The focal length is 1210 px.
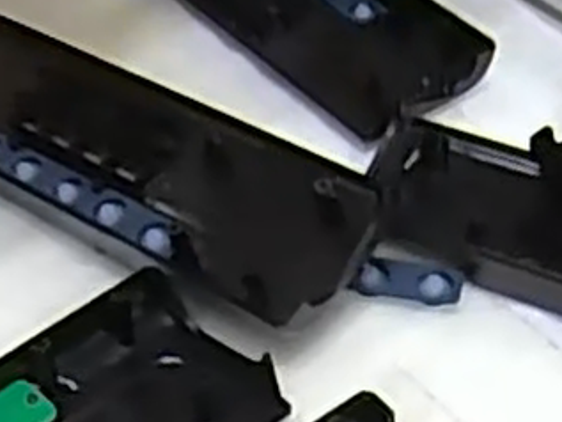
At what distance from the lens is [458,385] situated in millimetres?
382

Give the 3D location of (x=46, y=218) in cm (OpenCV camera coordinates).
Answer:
(-8.3, 0.3, 43.5)

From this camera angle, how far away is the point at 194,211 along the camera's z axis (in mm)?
419

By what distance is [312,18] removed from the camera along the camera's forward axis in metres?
0.529

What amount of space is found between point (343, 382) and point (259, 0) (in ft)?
0.709

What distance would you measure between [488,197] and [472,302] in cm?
6.4

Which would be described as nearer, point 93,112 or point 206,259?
point 206,259

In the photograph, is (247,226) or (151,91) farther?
(151,91)

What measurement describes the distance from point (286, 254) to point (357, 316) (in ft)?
0.103

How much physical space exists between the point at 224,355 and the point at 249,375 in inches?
0.43

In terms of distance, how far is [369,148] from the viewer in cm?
45.4

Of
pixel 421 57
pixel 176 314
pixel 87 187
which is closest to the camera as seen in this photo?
pixel 176 314

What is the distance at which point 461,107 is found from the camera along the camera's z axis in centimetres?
48.8

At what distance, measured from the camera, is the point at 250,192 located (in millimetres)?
420

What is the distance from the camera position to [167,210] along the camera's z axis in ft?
1.382

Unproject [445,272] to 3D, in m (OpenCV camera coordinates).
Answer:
(0.056, 0.021, 0.411)

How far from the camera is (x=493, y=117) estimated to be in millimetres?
485

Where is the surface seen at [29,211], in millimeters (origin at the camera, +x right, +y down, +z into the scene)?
(-90, 0, 438)

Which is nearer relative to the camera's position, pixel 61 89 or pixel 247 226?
pixel 247 226

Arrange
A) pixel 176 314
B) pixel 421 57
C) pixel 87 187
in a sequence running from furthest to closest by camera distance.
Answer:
pixel 421 57
pixel 87 187
pixel 176 314

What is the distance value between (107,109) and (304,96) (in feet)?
0.284

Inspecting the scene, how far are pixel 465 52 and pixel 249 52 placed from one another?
94mm

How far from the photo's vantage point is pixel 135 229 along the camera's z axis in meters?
0.418
